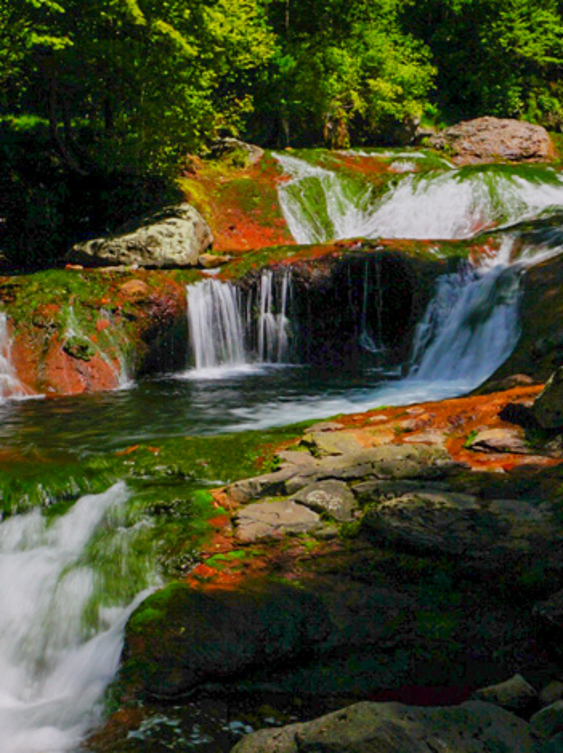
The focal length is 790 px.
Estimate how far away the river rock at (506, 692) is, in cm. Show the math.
Edges: (481, 687), (537, 709)
Actual span: about 28.8 cm
Span in pixels = sqrt((537 - 481)^2 + (709 - 687)^2) = 60 px
Distance = focal length * actual span / span in pixels = 790 * 28.8 / 60 = 379.2 cm
